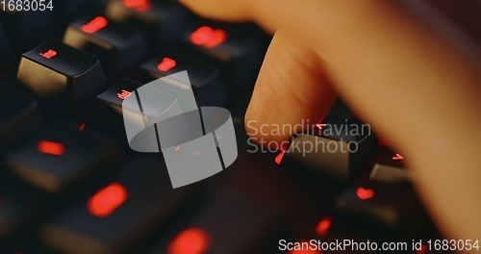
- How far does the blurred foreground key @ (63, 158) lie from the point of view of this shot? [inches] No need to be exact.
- Roughly 8 in
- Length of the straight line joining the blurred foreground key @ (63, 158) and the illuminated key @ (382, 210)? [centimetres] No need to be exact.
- Roughly 6 cm
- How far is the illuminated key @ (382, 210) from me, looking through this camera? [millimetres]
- Roughly 205 mm
